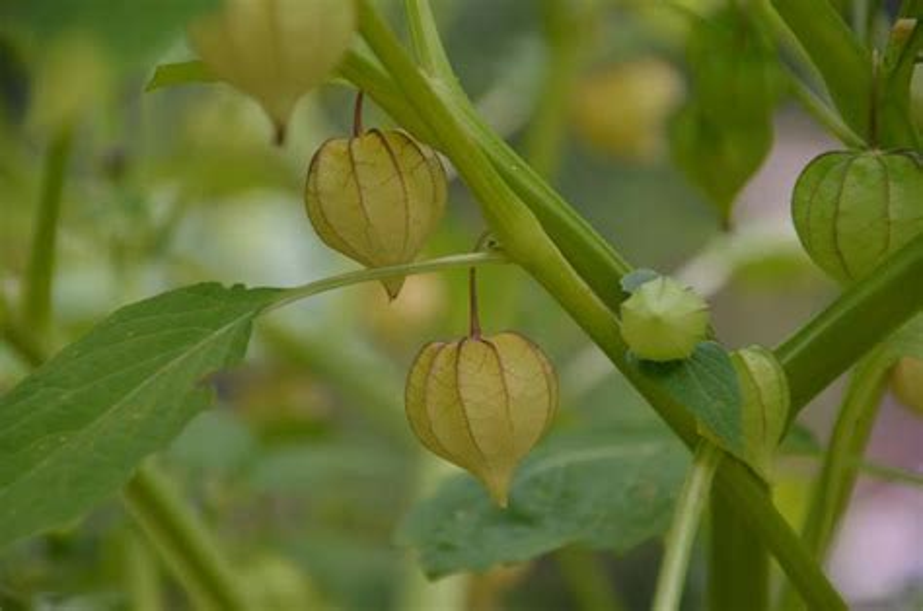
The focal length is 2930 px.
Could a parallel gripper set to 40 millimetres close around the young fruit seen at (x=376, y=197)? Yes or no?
Yes
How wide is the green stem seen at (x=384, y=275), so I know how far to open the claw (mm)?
2 millimetres
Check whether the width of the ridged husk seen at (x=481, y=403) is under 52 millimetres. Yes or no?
Yes
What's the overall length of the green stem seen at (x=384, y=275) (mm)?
45 millimetres
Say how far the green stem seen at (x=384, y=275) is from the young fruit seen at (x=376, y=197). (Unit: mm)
14 millimetres
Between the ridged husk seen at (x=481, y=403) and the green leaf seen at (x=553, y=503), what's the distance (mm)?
136 millimetres
